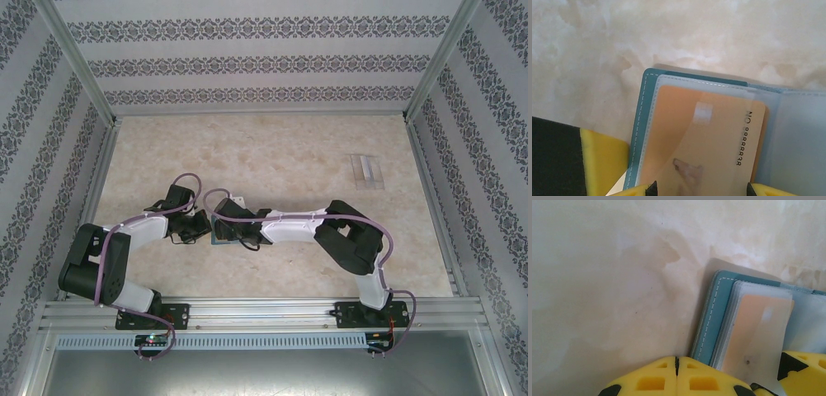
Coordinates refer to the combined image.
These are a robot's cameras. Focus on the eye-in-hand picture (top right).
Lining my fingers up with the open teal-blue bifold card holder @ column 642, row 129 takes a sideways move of 1.3in left.
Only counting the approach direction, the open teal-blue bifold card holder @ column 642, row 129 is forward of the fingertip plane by 1.3in.
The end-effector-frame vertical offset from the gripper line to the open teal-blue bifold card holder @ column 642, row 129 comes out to 0.6in up.
